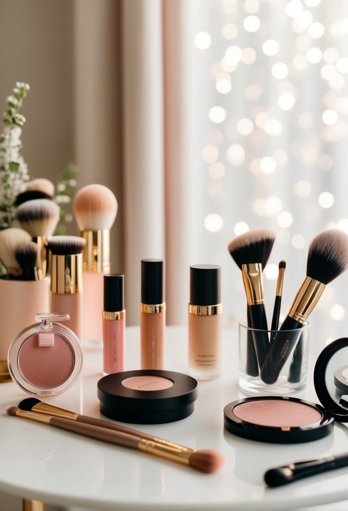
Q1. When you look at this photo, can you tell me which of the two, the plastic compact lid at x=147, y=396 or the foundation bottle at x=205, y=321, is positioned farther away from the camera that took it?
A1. The foundation bottle.

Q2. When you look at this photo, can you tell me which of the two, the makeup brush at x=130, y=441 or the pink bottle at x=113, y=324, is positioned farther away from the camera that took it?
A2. The pink bottle.

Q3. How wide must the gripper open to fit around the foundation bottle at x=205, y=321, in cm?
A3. 3.1 cm.

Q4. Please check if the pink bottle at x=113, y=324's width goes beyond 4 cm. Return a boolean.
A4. False

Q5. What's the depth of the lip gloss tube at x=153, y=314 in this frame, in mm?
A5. 762 mm.

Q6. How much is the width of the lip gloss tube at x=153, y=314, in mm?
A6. 23 mm.

